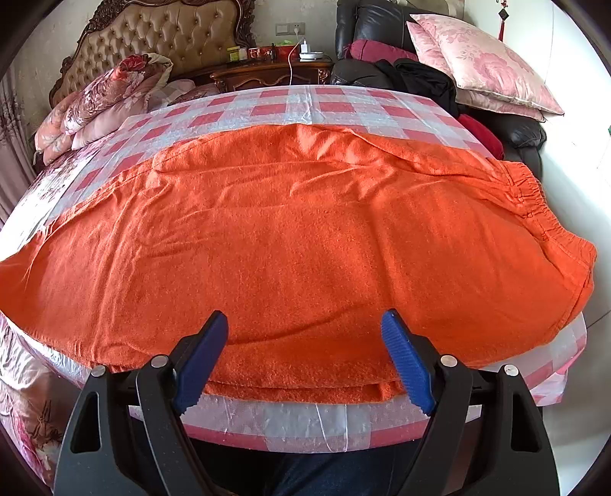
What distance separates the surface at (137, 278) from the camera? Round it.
Roughly 15 centimetres from the viewpoint.

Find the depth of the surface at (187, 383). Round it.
About 6 centimetres.

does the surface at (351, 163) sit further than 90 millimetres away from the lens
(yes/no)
yes

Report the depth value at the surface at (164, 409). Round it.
Roughly 5 centimetres.

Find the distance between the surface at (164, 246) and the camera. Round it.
Estimated at 16 centimetres.

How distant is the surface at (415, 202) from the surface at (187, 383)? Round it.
The distance is about 19 centimetres.

